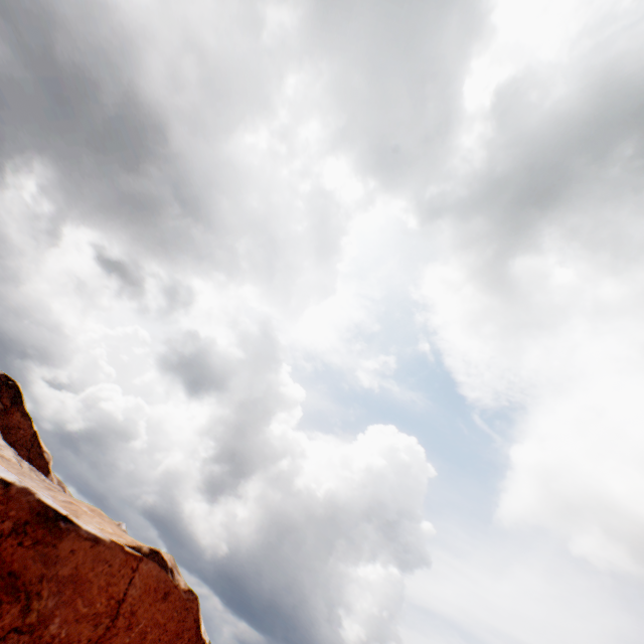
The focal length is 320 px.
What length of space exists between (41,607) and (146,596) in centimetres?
393

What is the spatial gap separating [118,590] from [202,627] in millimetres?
7229

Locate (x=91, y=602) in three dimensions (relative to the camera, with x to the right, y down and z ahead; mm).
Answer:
(-8040, 9757, 11211)

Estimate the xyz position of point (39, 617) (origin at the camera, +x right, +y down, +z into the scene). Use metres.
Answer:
(-8.87, 9.28, 10.12)

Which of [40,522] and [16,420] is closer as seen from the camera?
[40,522]

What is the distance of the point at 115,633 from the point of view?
12.0 metres

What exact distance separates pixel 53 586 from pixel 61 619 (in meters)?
1.35

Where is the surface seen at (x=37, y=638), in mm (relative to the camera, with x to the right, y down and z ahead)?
(-8904, 9913, 10086)

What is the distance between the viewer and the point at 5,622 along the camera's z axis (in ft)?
31.3

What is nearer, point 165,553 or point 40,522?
point 40,522

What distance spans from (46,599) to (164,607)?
5.36 metres

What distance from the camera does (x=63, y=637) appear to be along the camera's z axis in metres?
10.7

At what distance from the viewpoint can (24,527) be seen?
32.4 ft

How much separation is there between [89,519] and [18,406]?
4617 centimetres

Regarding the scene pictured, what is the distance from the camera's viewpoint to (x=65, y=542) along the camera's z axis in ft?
34.0

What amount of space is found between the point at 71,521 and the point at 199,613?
9553 mm

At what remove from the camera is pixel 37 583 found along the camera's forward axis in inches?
392

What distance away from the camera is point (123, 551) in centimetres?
1218

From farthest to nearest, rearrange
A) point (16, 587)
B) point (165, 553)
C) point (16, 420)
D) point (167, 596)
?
point (16, 420) → point (165, 553) → point (167, 596) → point (16, 587)

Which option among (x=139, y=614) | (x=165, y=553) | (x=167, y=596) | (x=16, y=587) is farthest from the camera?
(x=165, y=553)

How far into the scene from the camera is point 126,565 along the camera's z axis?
40.1 ft

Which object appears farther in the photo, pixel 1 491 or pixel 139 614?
pixel 139 614

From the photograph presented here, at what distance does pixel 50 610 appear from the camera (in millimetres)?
10305
